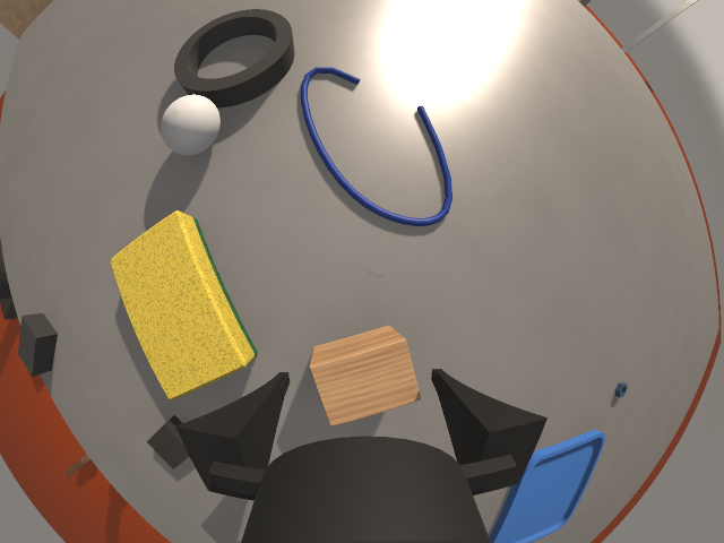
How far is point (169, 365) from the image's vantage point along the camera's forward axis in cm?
14.1

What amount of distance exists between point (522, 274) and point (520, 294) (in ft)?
0.052

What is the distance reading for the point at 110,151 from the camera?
6.41 inches

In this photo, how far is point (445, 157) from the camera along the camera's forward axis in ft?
0.613

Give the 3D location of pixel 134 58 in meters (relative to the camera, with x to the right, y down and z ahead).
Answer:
(-0.240, -0.225, 0.164)

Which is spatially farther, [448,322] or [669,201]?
[669,201]

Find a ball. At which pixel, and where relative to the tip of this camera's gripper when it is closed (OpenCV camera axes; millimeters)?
(190, 125), offset (-106, -145, 0)

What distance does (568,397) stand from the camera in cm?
20.1

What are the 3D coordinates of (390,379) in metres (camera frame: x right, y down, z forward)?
(0.015, 0.056, 0.138)

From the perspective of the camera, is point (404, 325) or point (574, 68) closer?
point (404, 325)

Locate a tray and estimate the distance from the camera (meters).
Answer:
(549, 490), 0.196 meters

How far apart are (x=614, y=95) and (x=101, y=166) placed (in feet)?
2.023

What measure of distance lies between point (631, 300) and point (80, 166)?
59.2cm

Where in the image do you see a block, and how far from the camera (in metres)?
(363,375), 0.137 metres

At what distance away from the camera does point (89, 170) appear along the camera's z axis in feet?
0.524

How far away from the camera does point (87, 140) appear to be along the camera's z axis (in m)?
0.159

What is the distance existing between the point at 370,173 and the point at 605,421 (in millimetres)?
373

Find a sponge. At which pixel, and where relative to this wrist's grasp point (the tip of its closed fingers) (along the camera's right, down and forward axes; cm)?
(181, 307), offset (-10.7, -3.3, 0.7)

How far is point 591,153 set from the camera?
8.34 inches

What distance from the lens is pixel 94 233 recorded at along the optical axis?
0.527 ft

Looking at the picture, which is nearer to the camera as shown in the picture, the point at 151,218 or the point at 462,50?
the point at 151,218
